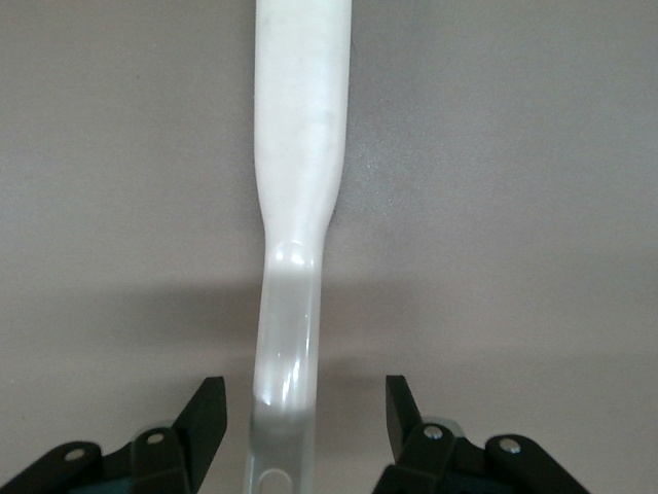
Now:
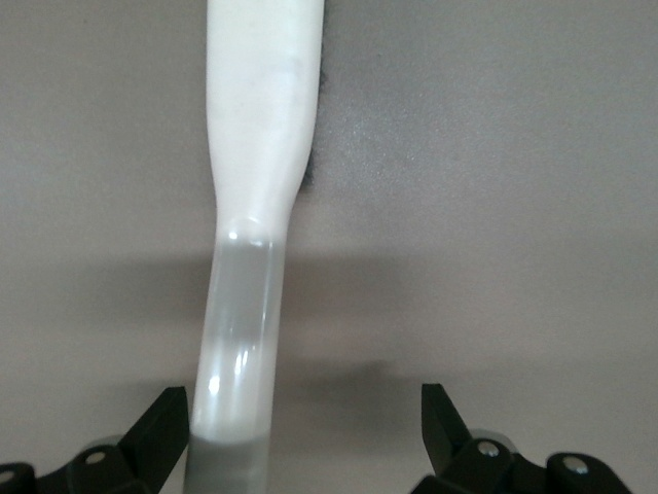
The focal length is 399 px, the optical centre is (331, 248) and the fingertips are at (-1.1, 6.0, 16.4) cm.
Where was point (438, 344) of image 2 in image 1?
[446, 348]
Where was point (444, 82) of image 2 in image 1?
[443, 123]
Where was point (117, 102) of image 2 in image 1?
[164, 144]
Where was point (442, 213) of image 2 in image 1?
[445, 233]
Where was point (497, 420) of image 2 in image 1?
[486, 416]
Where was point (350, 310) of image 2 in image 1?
[368, 319]
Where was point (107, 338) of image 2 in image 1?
[152, 349]
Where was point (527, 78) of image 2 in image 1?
[513, 118]
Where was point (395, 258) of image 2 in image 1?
[406, 273]
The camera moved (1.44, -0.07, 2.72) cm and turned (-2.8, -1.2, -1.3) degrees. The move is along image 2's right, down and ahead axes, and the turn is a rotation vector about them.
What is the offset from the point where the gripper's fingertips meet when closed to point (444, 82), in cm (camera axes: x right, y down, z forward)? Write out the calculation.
Match in image 1: (443, 123)
Lens distortion: small
Without the rotation = (443, 123) rotated by (2.8, 1.2, 1.3) degrees = (457, 103)
Shift in y = 103 - 82 = 21 px
Pixels from centre = 103 - 248 = -145 px
Depth = (focal length · move down - pixels from centre · move ahead) / shift = (399 · (-0.07) - (-145) · 2.72) / 21 = (-27.93 - (-394.4)) / 21 = 366.47 / 21 = 17.5 cm
Right of the camera = (x - centre x) · depth / focal length = (444 - 331) · 17.5 / 399 = 5.0 cm
Down from the camera = (y - centre y) · depth / focal length = (82 - 248) · 17.5 / 399 = -7.3 cm
Offset = (right, down, depth) - fingertips = (5.0, -7.3, 17.5) - (-1.1, 6.0, 16.4) = (6.1, -13.3, 1.1) cm
Between the fingers? no
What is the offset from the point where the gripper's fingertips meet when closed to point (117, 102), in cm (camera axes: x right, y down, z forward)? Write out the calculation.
Match in image 1: (164, 144)
Lens distortion: small
Without the rotation = (164, 144) rotated by (2.8, 1.2, 1.3) degrees = (174, 120)
Shift in x = 174 - 117 = 57 px
Pixels from centre = 174 - 331 = -157 px
Depth = (focal length · move right - pixels from centre · move ahead) / shift = (399 · 1.44 - (-157) · 2.72) / 57 = (574.56 - (-427.04)) / 57 = 1001.6 / 57 = 17.6 cm
Right of the camera ≈ -9.6 cm
Down from the camera ≈ -6.5 cm
Offset = (right, down, depth) - fingertips = (-9.6, -6.5, 17.6) - (-1.1, 6.0, 16.4) = (-8.5, -12.5, 1.2) cm
Between the fingers? no
